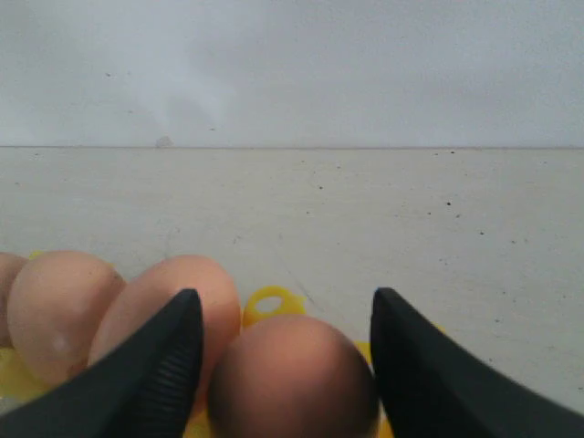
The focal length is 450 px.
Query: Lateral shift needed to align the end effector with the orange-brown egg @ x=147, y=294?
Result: left by 41 mm
